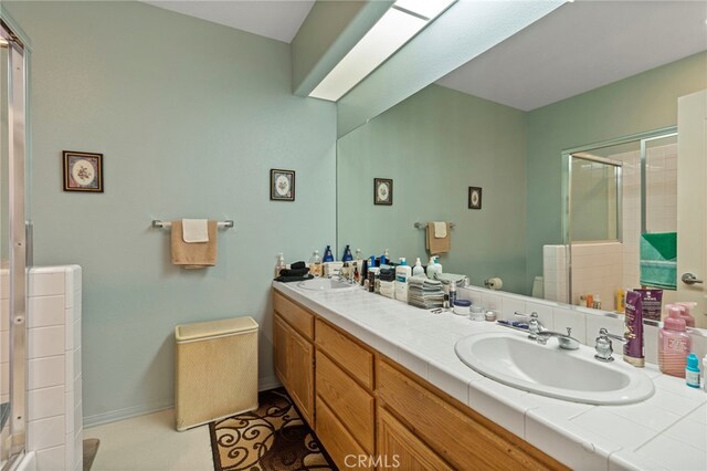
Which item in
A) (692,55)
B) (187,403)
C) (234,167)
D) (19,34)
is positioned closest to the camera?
(692,55)

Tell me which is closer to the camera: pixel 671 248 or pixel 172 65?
pixel 671 248

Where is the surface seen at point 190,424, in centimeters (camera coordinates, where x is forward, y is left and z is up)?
(195, 100, -115)

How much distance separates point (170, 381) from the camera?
219 centimetres

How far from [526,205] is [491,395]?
891 mm

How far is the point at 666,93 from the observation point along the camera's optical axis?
0.96 metres

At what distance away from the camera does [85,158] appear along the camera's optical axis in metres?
1.93

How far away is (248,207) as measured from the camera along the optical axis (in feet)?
7.81

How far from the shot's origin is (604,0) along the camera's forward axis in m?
1.11

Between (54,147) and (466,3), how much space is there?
2.38 meters

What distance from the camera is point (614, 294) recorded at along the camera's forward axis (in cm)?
108

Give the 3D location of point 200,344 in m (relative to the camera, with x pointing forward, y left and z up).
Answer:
(1.96, 0.94, -0.67)

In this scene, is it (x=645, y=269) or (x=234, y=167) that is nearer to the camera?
(x=645, y=269)

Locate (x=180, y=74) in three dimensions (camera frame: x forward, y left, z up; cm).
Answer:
(218, 118, 110)

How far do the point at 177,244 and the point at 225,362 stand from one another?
2.69 feet

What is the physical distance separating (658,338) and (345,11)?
1911mm

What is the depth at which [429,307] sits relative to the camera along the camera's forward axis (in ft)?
5.25

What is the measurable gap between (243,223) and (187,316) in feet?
2.45

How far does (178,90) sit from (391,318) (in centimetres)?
207

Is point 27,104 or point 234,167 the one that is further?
point 234,167

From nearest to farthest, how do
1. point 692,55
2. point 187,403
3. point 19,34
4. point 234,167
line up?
point 692,55, point 19,34, point 187,403, point 234,167

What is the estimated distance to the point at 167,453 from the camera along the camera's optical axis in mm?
1747

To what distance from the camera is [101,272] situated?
1988 mm
